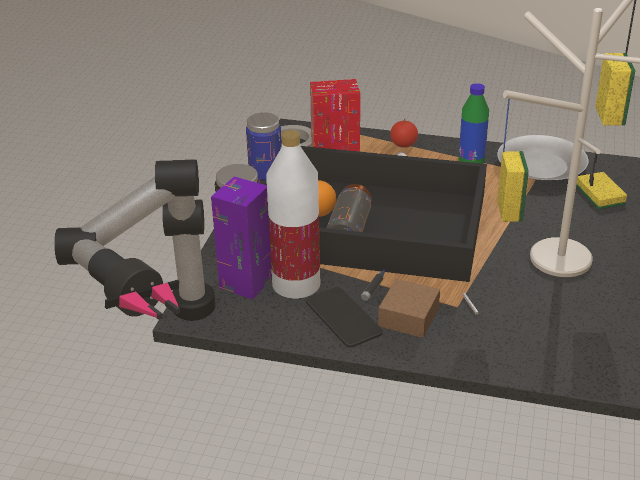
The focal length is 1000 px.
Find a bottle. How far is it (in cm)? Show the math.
Pixel: (474, 126)
Edges: (461, 121), (487, 124)
Apparent size = √((487 − 461)² + (124 − 121)²) = 26 px
True size ≈ 5.6 cm
Distance from the camera = focal length × true size ÷ apparent size = 1000 × 5.6 ÷ 26 = 215.4 cm
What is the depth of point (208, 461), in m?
2.508
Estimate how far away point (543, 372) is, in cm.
162.7
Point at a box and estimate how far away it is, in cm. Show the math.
Pixel: (409, 308)
Edges: (382, 301), (435, 314)
Apparent size = √((435 − 382)² + (314 − 301)²) = 55 px
True size ≈ 9.3 cm
Distance from the camera = focal length × true size ÷ apparent size = 1000 × 9.3 ÷ 55 = 169.1 cm
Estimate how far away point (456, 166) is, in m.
2.025
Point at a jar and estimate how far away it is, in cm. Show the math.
Pixel: (351, 209)
Edges: (336, 204), (367, 214)
Apparent size = √((367 − 336)² + (214 − 204)²) = 33 px
True size ≈ 6.1 cm
Distance from the camera = focal length × true size ÷ apparent size = 1000 × 6.1 ÷ 33 = 184.8 cm
